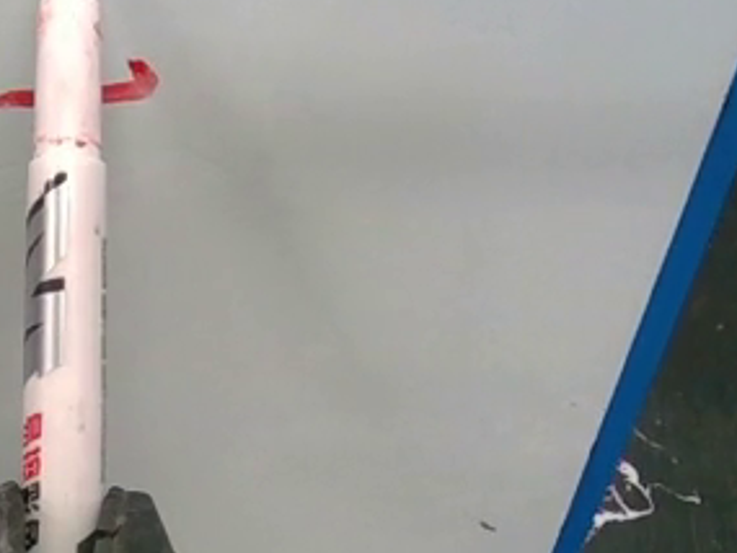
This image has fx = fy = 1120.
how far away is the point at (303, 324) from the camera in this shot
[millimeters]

184 mm

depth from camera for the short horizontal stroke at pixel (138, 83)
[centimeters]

15.4 cm

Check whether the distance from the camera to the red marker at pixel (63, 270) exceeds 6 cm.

Yes

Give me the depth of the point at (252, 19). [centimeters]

15.2 cm

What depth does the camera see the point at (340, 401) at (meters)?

0.196 m

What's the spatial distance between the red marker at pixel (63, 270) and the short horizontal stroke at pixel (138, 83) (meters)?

0.033 m

